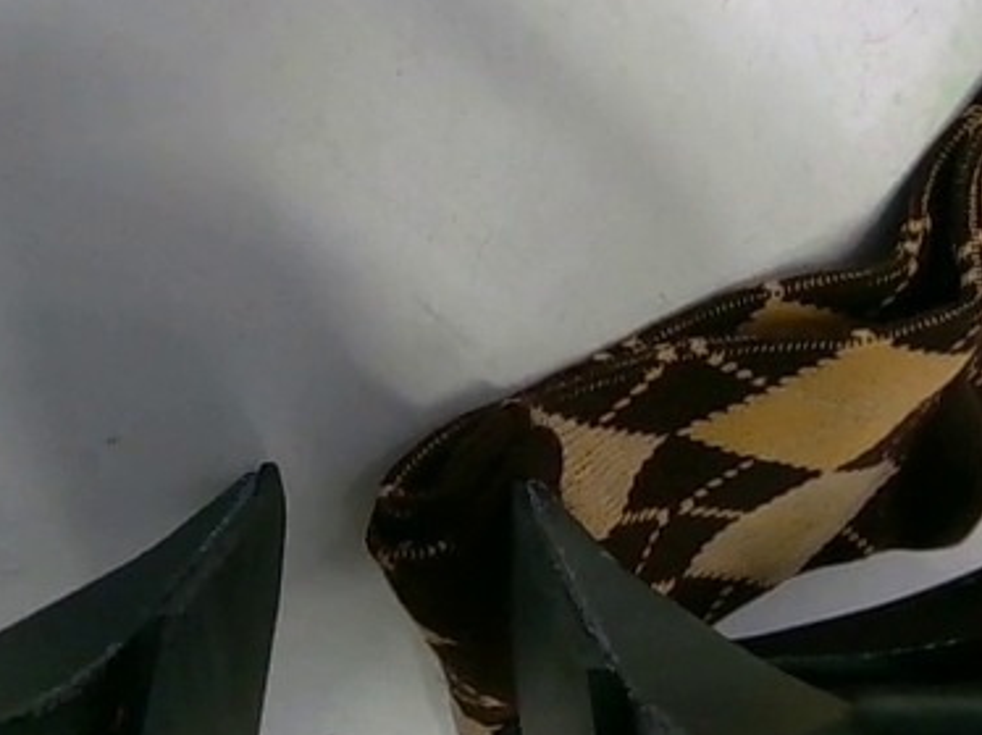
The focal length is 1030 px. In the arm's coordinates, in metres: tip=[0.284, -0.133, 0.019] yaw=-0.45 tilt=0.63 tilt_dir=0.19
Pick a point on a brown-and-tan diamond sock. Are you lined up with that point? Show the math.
Brown-and-tan diamond sock: at (796, 423)
Going straight down, the gripper lands at: (373, 475)
Offset right in the image: about 0.083 m
Offset up in the image: about -0.011 m (measured in the arm's xy plane; from this camera angle, the point appears above the landing spot)
Image right, in the arm's axes = (cos(yaw), sin(yaw)) = (cos(-0.45), sin(-0.45)) = (0.900, -0.435)
Image up, in the arm's axes = (-sin(yaw), cos(yaw)) = (0.435, 0.900)
Move = offset right * image right + offset up * image up = 0.083 * (0.900, -0.435) + (-0.011) * (0.435, 0.900) = (0.070, -0.046) m
New position = tip + move = (0.284, -0.133) + (0.070, -0.046) = (0.354, -0.179) m
Length of the move = sqrt(0.070^2 + (-0.046)^2) = 0.084 m
Lined up (within 0.02 m)? 0.084 >= 0.02, so no
